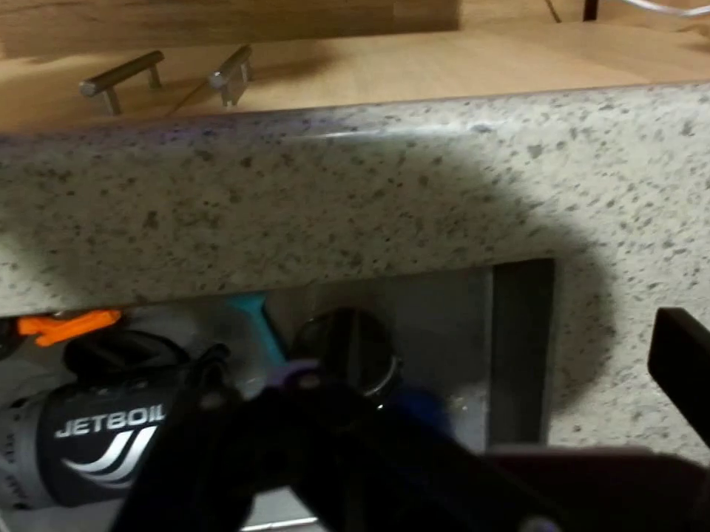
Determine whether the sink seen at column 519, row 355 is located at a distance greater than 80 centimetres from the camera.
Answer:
nope
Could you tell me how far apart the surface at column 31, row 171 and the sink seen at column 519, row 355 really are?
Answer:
35.7 centimetres
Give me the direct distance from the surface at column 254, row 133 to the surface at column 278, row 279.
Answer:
8.2 centimetres
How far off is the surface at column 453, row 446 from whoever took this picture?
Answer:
8.9 centimetres
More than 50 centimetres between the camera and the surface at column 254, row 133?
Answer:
nope
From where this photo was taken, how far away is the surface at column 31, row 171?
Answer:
27.5 centimetres
